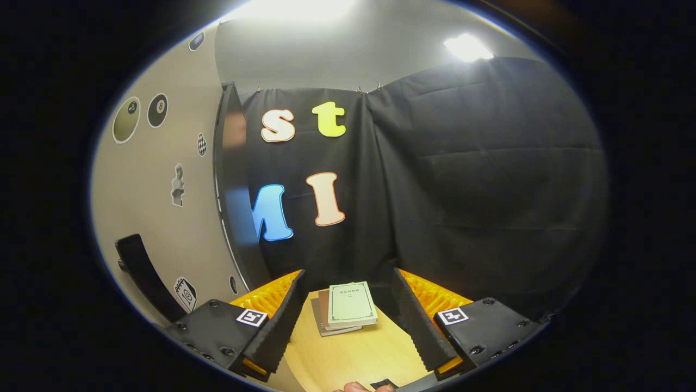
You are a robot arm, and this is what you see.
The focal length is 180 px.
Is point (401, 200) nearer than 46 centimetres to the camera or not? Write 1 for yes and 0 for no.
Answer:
0
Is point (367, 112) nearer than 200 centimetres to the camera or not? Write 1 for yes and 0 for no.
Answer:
1
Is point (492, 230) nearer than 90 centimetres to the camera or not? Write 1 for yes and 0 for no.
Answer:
1
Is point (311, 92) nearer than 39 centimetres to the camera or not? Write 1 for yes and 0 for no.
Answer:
0
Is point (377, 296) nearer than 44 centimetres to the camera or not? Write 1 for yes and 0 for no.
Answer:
0
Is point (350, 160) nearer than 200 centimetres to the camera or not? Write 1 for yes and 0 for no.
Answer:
1
